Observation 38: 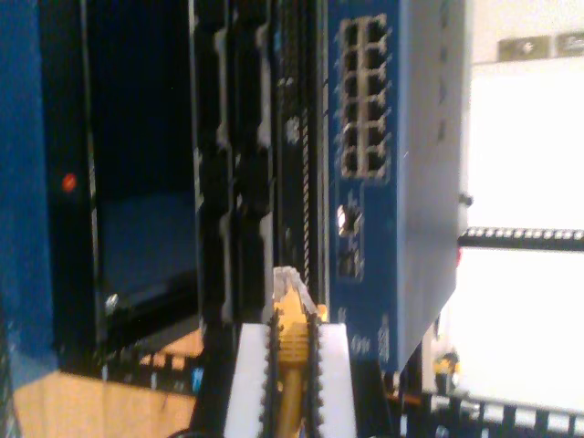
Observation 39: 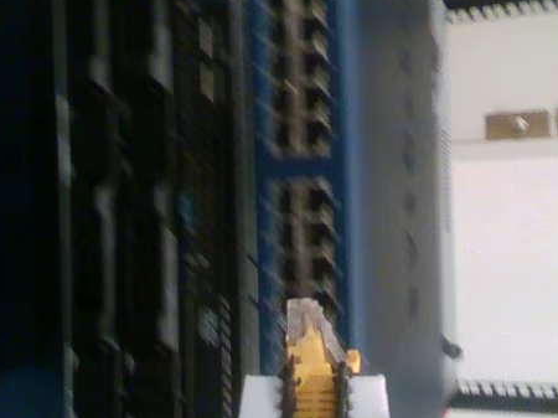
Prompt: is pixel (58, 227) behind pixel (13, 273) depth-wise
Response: no

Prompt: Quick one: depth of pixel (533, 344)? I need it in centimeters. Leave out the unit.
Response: 224.0

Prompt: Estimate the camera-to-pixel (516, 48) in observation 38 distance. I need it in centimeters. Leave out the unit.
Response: 289.7

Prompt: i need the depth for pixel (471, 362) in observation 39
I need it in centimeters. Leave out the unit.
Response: 101.8

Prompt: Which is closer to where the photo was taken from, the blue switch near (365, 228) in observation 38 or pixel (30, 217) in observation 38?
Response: blue switch near (365, 228) in observation 38

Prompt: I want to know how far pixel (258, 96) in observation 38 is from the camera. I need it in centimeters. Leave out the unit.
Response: 33.7

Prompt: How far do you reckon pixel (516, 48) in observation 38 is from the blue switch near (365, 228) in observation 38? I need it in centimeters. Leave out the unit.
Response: 292.2

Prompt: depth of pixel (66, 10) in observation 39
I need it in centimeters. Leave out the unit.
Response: 35.0

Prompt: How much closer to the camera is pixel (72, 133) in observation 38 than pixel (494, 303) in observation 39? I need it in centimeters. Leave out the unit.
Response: 195.6

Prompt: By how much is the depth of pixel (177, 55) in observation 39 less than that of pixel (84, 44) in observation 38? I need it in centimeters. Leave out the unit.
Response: 7.5

